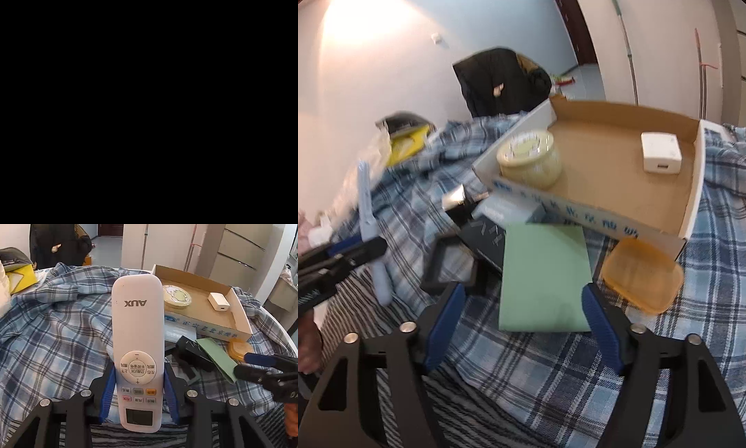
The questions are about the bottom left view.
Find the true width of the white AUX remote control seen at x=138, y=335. about 0.038 m
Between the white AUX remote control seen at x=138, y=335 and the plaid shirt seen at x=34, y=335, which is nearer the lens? the white AUX remote control
